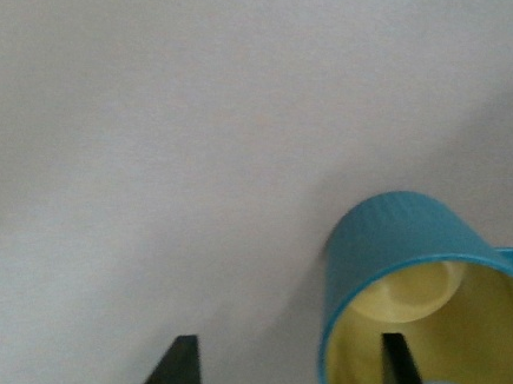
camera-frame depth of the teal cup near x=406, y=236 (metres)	0.164
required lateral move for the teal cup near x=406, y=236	right
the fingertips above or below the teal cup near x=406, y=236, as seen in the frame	below
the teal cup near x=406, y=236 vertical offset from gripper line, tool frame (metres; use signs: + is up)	+0.041
